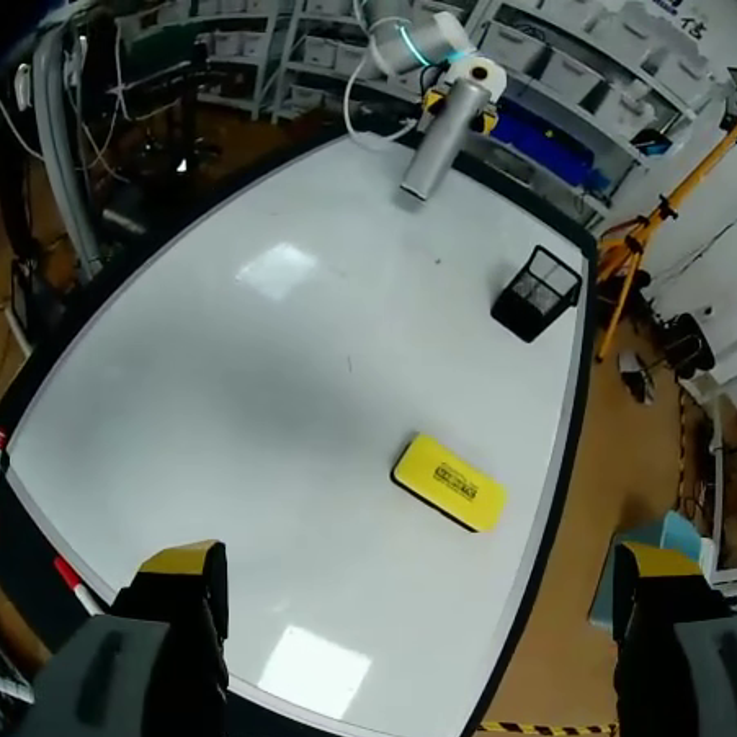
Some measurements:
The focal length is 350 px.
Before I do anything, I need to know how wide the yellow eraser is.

52 mm

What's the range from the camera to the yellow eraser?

315 mm

